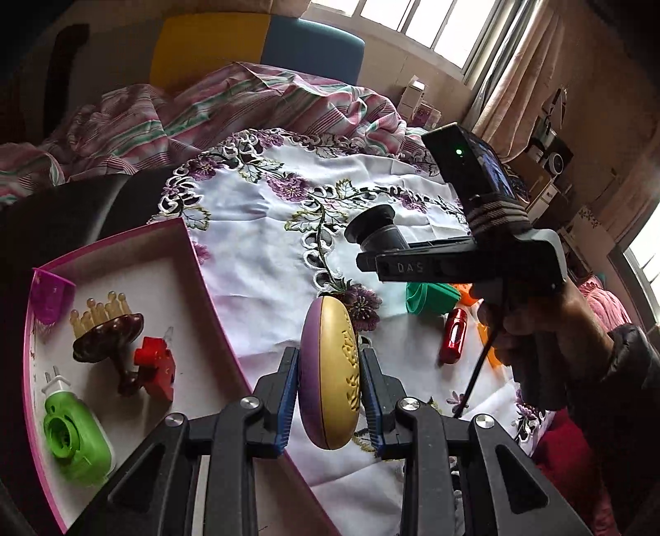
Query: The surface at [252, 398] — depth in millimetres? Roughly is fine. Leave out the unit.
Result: 80
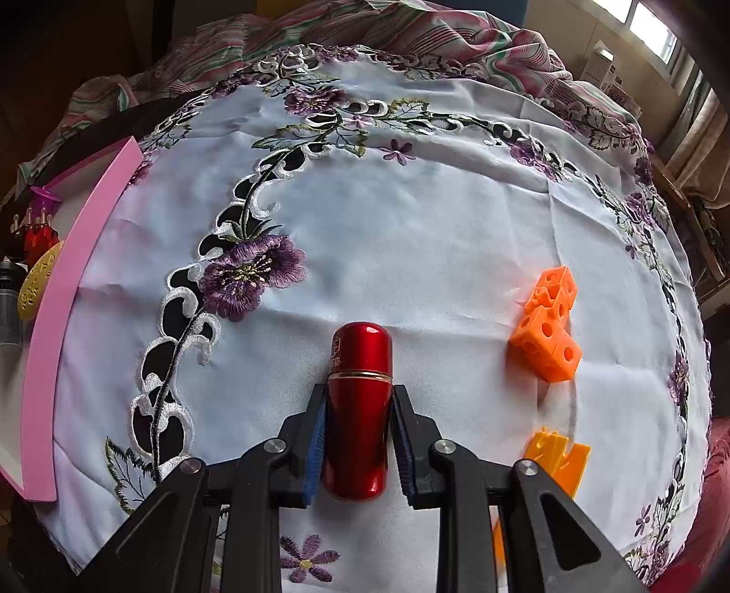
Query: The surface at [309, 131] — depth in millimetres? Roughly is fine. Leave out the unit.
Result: 194
